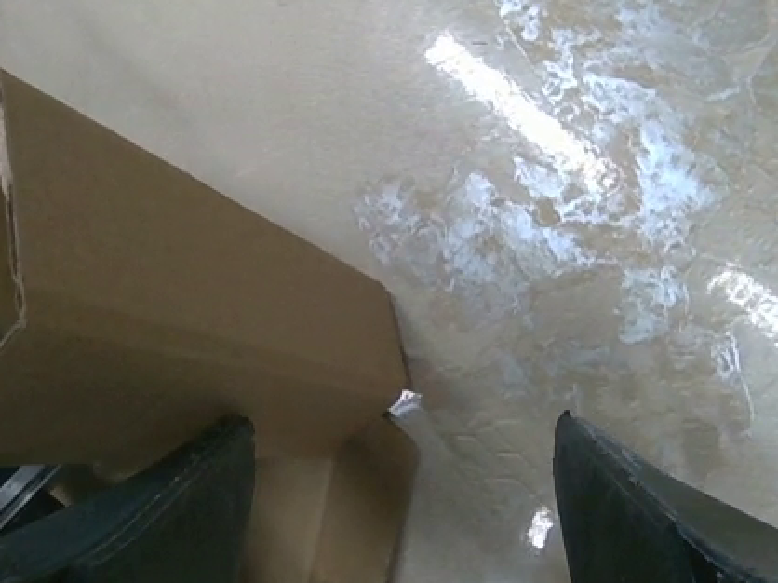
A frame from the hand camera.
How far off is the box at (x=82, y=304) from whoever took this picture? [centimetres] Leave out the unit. 10.2
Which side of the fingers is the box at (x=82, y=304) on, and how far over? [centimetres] 4.4 left
